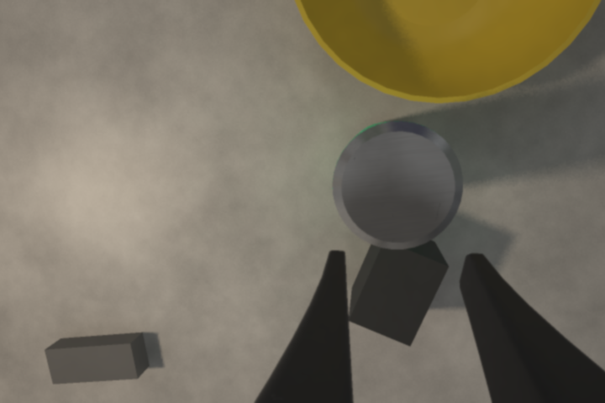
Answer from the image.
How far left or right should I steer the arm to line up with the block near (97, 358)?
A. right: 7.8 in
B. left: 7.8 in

B. left: 7.8 in

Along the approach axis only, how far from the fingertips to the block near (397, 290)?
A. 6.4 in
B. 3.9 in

B. 3.9 in

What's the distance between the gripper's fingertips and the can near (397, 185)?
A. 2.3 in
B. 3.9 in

A. 2.3 in

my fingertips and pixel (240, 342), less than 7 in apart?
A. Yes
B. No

B. No

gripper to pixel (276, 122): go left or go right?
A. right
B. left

B. left

